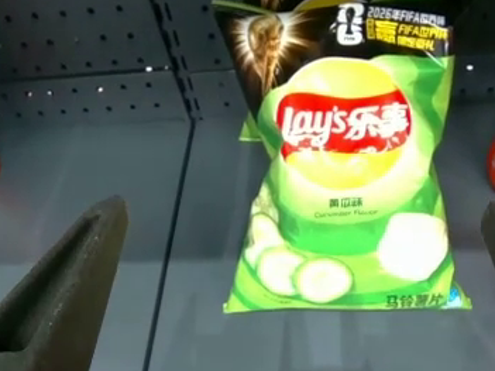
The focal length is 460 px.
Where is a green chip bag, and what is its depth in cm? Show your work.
Location: (344, 65)
Opposite edges: (337, 7), (348, 307)
Apparent span = √((348 - 337)² + (307 - 7)²) = 300 px
True span ≈ 18.5 cm
Distance = focal length · true span / apparent span = 460 · 18.5 / 300 = 28.4 cm
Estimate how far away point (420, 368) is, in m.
0.306
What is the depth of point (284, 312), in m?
0.340
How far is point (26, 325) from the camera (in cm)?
8.0
